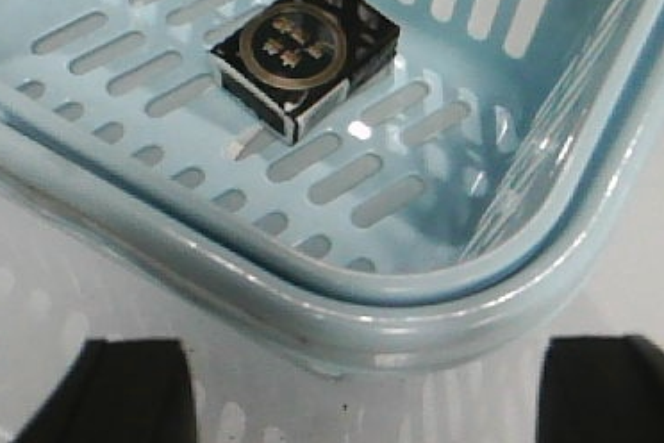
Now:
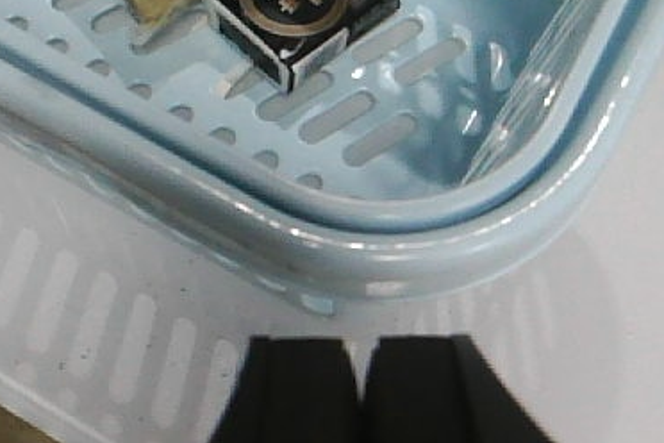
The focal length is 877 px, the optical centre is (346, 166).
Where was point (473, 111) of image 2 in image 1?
[480, 173]
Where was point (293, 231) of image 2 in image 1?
[304, 304]
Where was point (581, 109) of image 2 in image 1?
[585, 182]
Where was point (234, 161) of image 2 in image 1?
[246, 233]
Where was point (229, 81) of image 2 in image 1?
[240, 142]
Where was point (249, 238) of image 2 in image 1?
[261, 310]
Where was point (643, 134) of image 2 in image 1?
[647, 196]
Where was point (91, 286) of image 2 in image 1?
hidden
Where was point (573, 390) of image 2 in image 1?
out of view
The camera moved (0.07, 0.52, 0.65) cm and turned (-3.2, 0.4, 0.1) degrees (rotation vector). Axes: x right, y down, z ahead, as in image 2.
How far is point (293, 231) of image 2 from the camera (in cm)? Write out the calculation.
In image 1: (304, 304)
Lens distortion: small
With the camera's turn undone = (304, 304) rotated by (3.2, -0.4, -0.1) degrees = (298, 254)
Disparity in y = 254 - 231 = 23 px
Pixels from centre = 254 - 166 = 88 px
Depth = (focal length * move down - pixels from centre * move ahead) / disparity = (877 * 0.52 - 88 * 0.65) / 23 = (456.04 - 57.2) / 23 = 398.84 / 23 = 17.3 cm
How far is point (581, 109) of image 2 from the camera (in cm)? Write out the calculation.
In image 1: (585, 182)
Lens distortion: small
With the camera's turn undone = (585, 182) rotated by (3.2, -0.4, -0.1) degrees = (579, 133)
Disparity in y = 133 - 109 = 24 px
Pixels from centre = 133 - 166 = -33 px
Depth = (focal length * move down - pixels from centre * move ahead) / disparity = (877 * 0.52 - (-33) * 0.65) / 24 = (456.04 - (-21.45)) / 24 = 477.49 / 24 = 19.9 cm
